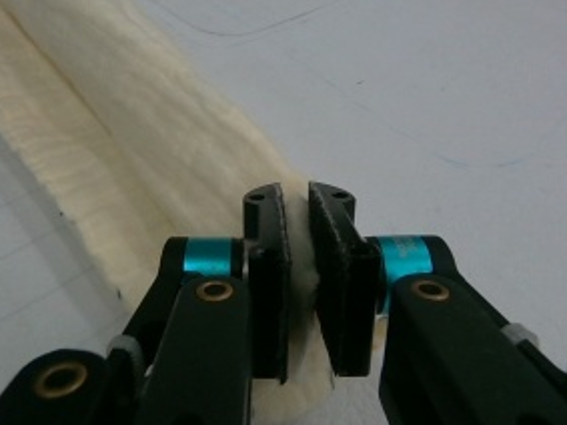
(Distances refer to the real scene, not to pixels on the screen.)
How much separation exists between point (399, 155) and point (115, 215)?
11.2 cm

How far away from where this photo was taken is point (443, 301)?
0.07 m

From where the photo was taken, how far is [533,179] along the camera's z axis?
0.18m

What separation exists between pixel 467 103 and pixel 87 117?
0.548 ft

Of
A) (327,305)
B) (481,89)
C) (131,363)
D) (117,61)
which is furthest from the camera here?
(481,89)

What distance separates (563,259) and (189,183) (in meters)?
0.13

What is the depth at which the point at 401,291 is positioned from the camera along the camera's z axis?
71 mm

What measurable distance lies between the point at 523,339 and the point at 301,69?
16.6 cm

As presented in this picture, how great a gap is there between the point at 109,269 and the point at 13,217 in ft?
0.15

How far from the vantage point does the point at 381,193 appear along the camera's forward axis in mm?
165

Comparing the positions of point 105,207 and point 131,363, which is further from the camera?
point 105,207

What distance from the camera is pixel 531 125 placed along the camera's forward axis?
203 millimetres

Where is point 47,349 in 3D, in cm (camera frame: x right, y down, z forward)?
(-6.4, 3.7, 11.3)

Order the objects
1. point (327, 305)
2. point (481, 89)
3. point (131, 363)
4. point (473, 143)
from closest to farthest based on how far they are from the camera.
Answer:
point (131, 363) → point (327, 305) → point (473, 143) → point (481, 89)

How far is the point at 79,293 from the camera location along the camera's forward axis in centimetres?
12.3

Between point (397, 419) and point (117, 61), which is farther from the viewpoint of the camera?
point (117, 61)

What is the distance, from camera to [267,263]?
0.255 ft

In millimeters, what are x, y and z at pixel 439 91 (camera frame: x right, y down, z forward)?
(73, -57, 210)

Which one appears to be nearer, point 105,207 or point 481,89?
point 105,207

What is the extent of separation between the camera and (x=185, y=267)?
0.08 m

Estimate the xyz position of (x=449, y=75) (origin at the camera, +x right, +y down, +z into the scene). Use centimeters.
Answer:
(8.1, -6.8, 21.9)

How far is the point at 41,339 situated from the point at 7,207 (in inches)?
1.98

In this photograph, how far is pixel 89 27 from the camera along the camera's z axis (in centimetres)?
15.5
